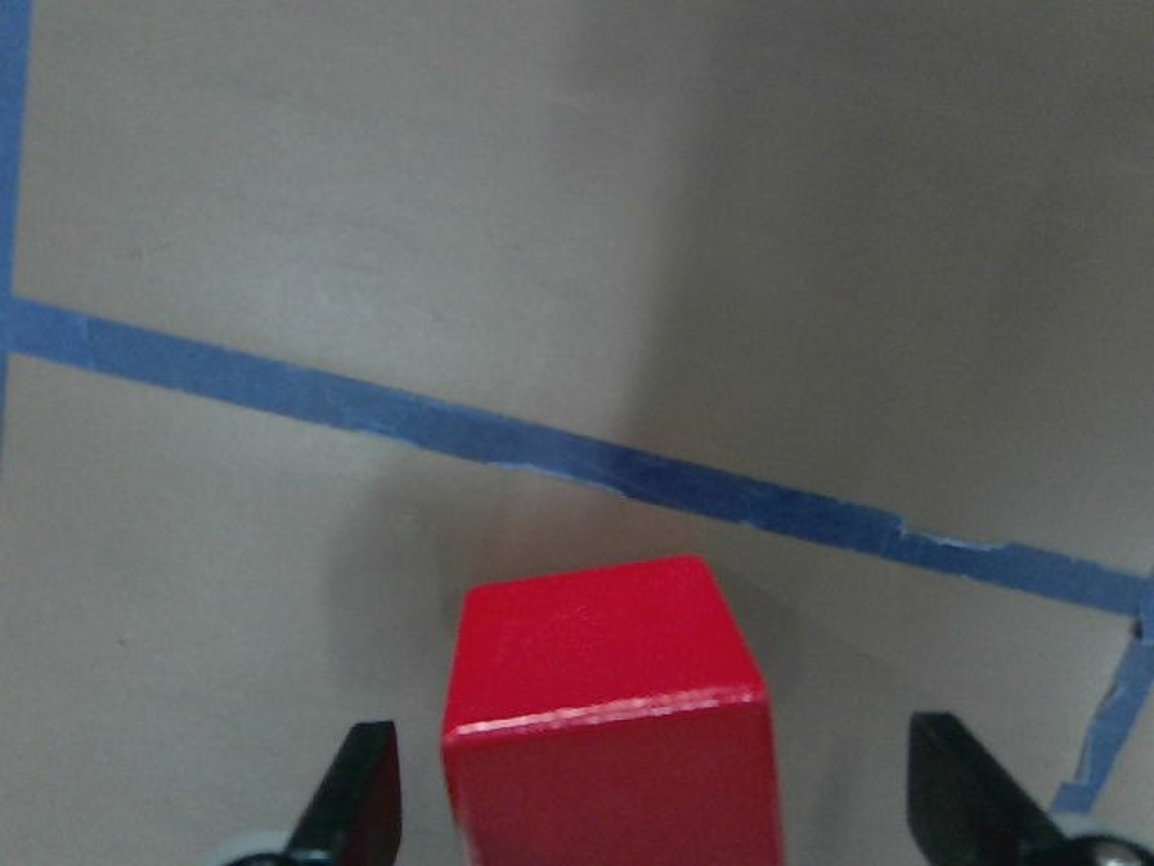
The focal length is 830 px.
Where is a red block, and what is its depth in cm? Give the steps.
Location: (606, 740)
Edges: (442, 735), (767, 708)
Apparent span = sqrt((767 - 442)^2 + (735 - 708)^2) = 326 px
True span ≈ 4.8 cm
Distance from the camera = focal length * true span / apparent span = 830 * 4.8 / 326 = 12.2 cm
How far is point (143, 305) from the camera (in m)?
0.154
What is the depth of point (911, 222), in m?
0.155
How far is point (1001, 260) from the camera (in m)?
0.157
